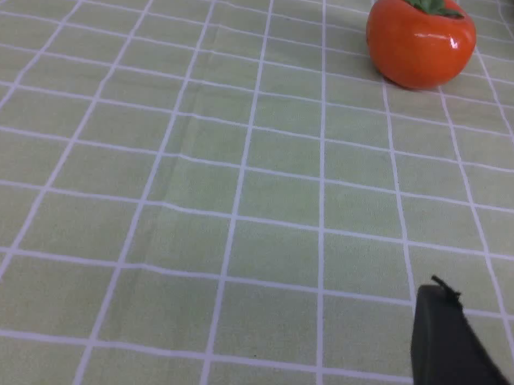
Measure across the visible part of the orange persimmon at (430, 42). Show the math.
Actual size ≈ 7.7 cm
Endpoints: (367, 42), (476, 42)
Apparent size = 476 − 367 = 109 px
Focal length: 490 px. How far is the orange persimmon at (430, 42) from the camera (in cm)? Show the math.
Distance = focal length × actual size ÷ apparent size = 490 × 7.7 ÷ 109 = 34.6 cm
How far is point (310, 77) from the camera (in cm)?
37.6
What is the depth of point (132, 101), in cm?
30.9
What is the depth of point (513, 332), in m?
0.243
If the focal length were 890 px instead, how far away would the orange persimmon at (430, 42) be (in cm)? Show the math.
Distance = focal length × actual size ÷ apparent size = 890 × 7.7 ÷ 109 = 62.9 cm
